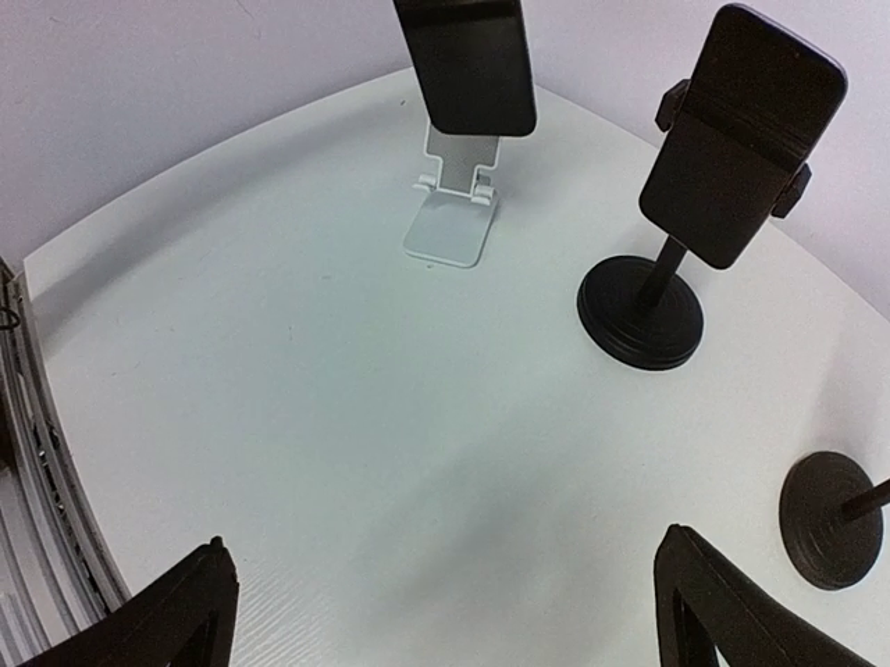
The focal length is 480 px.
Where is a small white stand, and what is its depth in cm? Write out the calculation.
Pixel: (452, 223)
Edges: (425, 191), (495, 205)
Span in pixels = sqrt((495 - 425)^2 + (205 - 191)^2) = 71 px
Real span: about 6.9 cm
Distance from the camera = focal length * real span / span in pixels = 480 * 6.9 / 71 = 46.6 cm
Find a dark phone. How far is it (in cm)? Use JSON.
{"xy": [467, 47], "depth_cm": 23.8}
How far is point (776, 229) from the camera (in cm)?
46.3
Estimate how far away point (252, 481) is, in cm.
28.8
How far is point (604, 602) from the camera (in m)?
0.247
